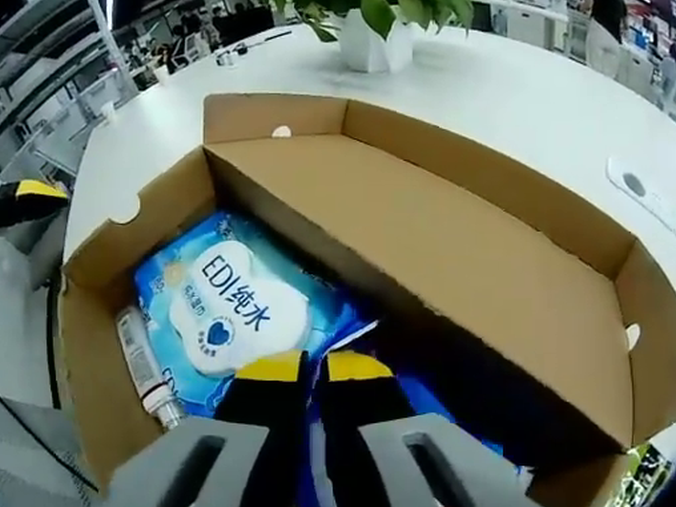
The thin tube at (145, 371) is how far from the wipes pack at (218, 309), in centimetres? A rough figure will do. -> 7 cm
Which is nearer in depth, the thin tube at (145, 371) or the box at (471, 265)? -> the box
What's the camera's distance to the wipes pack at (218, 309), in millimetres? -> 151 mm
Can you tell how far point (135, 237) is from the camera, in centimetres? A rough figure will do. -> 17 cm
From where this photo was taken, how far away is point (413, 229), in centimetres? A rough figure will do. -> 12 cm
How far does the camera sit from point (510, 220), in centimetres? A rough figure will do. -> 17 cm
